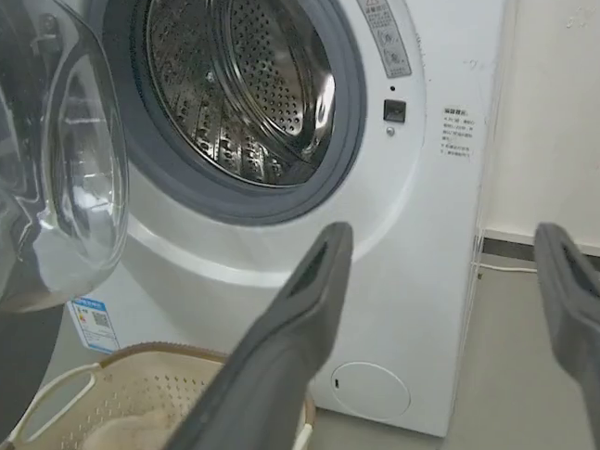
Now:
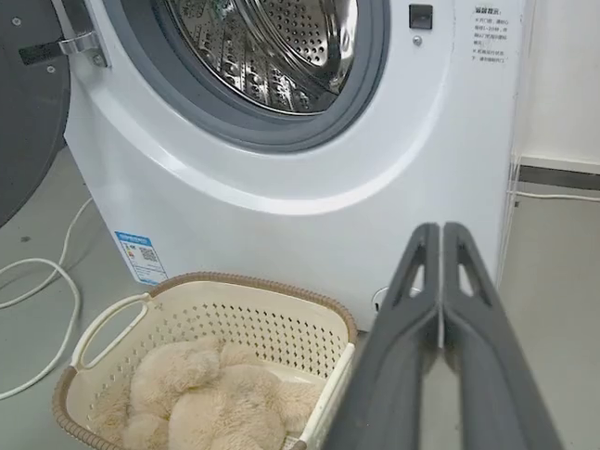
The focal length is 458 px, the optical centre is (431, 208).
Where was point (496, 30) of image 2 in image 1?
[463, 128]
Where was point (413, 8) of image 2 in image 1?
[387, 103]
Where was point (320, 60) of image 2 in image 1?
[295, 130]
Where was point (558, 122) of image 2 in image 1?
[520, 199]
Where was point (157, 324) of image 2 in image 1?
[104, 396]
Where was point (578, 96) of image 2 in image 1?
[539, 175]
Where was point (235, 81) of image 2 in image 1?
[208, 147]
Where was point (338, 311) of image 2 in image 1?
hidden
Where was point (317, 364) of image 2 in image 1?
hidden
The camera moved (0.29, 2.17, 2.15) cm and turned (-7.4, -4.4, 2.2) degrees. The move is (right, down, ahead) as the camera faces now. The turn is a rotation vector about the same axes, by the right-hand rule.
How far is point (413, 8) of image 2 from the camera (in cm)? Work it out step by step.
In image 1: (387, 103)
Lens distortion: small
Corrected for the turn = (387, 103) rotated by (7.4, 4.4, -2.2) degrees = (416, 40)
Disparity in y = 40 - 8 = 32 px
Pixels from centre = 40 - 208 = -168 px
Depth = (focal length * move down - pixels from centre * move ahead) / disparity = (458 * 2.17 - (-168) * 2.15) / 32 = (993.86 - (-361.2)) / 32 = 1355.06 / 32 = 42.3 cm
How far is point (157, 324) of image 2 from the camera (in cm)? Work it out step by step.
In image 1: (104, 396)
Lens distortion: too large to triangulate
Depth ≈ 59.6 cm
